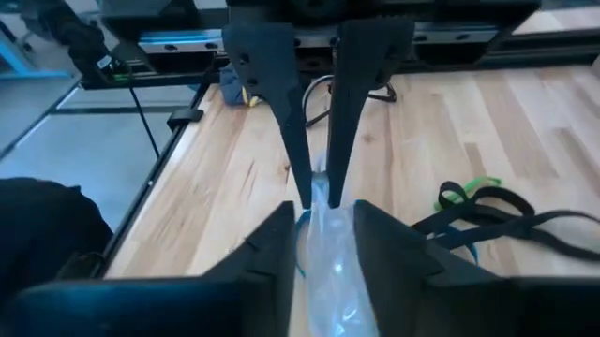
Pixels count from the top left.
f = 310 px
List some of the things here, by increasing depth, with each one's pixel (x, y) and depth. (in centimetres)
black strap: [493, 223]; 30.4 cm
green cord: [472, 185]; 33.2 cm

